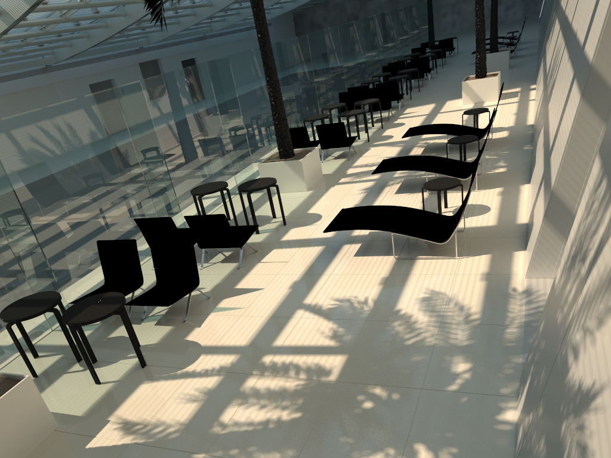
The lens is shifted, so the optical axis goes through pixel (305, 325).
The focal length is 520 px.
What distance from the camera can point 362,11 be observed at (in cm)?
4158

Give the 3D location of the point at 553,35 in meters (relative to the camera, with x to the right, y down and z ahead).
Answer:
(6.00, -7.03, 12.60)

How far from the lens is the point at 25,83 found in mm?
19706

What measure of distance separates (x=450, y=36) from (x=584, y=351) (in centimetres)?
4305

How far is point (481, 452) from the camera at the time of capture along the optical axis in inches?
155

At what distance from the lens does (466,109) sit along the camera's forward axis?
1484cm

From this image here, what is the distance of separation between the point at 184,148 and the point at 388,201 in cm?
390

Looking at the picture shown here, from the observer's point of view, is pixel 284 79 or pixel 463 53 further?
pixel 463 53

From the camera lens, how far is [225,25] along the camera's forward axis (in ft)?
94.8

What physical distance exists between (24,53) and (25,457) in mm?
17940

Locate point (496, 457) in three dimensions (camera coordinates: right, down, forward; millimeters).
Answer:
(1423, 978, 3870)

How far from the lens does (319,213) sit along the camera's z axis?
9.37 m

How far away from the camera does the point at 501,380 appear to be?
15.1 ft

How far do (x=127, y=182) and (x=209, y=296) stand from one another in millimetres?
2708

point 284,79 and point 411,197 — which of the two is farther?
point 284,79

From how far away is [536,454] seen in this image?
307 cm

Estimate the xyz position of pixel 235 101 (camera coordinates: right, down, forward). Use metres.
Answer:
(-1.40, -4.50, 10.41)

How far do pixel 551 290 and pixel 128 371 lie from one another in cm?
438

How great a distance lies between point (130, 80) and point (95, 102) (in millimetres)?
19844

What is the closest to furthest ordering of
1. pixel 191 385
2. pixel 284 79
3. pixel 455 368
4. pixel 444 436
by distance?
pixel 444 436
pixel 455 368
pixel 191 385
pixel 284 79

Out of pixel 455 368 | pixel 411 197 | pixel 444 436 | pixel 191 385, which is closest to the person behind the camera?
pixel 444 436

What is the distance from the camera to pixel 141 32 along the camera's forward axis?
22726 millimetres

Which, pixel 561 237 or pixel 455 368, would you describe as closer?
pixel 455 368
